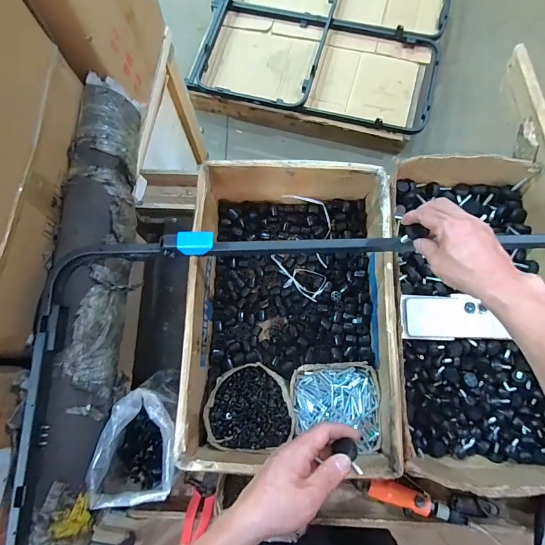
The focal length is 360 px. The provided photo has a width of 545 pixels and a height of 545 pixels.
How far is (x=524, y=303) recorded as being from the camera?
384mm

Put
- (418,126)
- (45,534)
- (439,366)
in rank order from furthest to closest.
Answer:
(418,126) > (439,366) > (45,534)

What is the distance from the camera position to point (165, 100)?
1.046m

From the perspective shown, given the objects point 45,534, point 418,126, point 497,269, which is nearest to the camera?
point 497,269

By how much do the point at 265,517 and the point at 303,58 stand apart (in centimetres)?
173.1

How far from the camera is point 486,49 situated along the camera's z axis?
1822mm

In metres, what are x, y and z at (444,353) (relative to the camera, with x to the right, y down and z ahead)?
(0.332, 0.157, 0.698)

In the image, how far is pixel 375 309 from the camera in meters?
0.713

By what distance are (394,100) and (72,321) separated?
1591mm

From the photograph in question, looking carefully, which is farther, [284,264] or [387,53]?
[387,53]

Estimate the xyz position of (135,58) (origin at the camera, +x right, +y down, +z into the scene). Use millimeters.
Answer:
(-318, -499, 842)

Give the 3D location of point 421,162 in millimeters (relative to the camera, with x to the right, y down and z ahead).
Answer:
(305, -225, 738)

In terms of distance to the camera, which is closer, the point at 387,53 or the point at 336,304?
the point at 336,304

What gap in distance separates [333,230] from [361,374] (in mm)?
301

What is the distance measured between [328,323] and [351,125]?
114.4 centimetres

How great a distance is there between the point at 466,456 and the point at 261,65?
1.639 meters

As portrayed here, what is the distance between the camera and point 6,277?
1.790 ft

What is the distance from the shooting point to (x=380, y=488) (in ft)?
2.290

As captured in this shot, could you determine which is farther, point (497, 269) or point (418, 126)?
point (418, 126)

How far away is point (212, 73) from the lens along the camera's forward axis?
5.303ft

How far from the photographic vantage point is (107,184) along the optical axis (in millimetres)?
659

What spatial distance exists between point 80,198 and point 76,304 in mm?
195

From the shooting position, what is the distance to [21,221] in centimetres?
56.6
